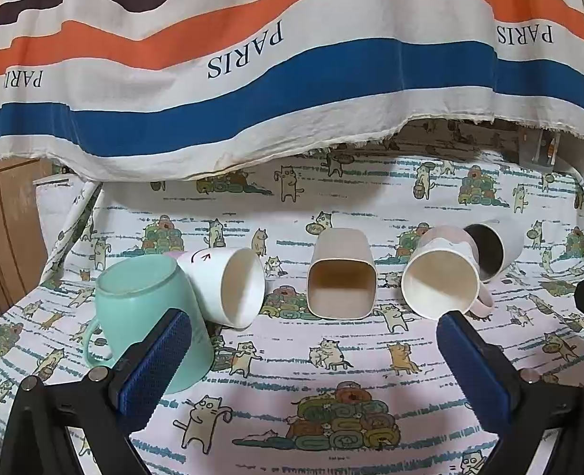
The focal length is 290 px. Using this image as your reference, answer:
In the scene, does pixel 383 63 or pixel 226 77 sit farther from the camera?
pixel 226 77

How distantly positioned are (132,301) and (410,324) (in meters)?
0.25

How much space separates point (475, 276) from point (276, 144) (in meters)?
0.24

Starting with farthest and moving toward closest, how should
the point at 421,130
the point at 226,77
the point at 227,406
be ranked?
the point at 421,130, the point at 226,77, the point at 227,406

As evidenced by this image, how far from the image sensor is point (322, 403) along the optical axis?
188 millimetres

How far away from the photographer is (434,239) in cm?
27.4

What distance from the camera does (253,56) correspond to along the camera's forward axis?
30.4 cm

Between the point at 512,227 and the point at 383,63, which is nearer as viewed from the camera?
the point at 383,63

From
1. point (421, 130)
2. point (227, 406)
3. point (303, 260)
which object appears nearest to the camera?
point (227, 406)

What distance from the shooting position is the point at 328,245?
304 millimetres

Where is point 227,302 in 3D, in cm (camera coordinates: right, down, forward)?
(-6.6, 6.6, 28.8)

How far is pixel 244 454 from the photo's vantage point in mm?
147

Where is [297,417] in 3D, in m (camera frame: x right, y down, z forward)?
(0.002, 0.126, 0.177)

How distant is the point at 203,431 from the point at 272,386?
66 millimetres

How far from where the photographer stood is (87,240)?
375 mm

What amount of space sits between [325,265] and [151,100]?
0.31m

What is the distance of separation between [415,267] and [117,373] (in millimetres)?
271

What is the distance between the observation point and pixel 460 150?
0.45 m

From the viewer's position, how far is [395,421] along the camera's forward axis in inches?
6.47

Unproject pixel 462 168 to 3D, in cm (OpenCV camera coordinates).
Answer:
(25.4, -10.2, 37.5)

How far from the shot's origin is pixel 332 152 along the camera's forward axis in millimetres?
394

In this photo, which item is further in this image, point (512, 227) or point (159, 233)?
point (159, 233)

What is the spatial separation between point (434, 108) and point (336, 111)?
6.29 inches
